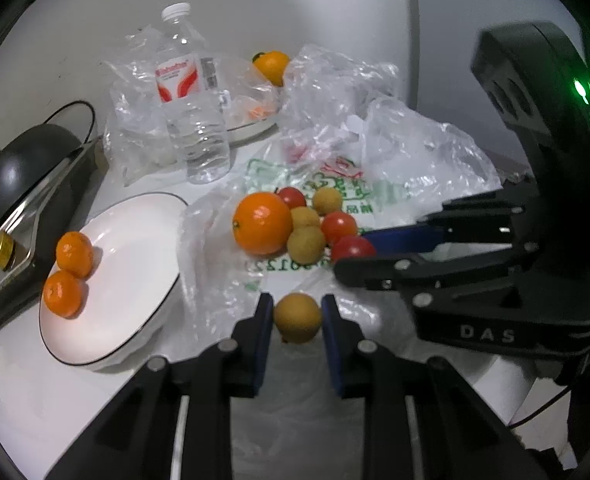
Query: Give the depth of the surface at column 454, row 109 relative to the camera. No need to be exact.
Result: 16 inches
Query: Give the depth of the surface at column 278, row 262 relative to the camera. No need to be exact.
Result: 7 inches
Query: Give the depth of the surface at column 238, row 182 relative to the camera. No need to be exact.
Result: 8 inches
Query: Give the depth of the surface at column 440, row 71 relative to the camera. No need to be exact.
Result: 15 inches
Query: Give the depth of the surface at column 466, row 275 relative to the camera. No need to be exact.
Result: 3 inches
Query: Give the depth of the surface at column 100, row 295 relative to the camera. No need to be exact.
Result: 6 inches
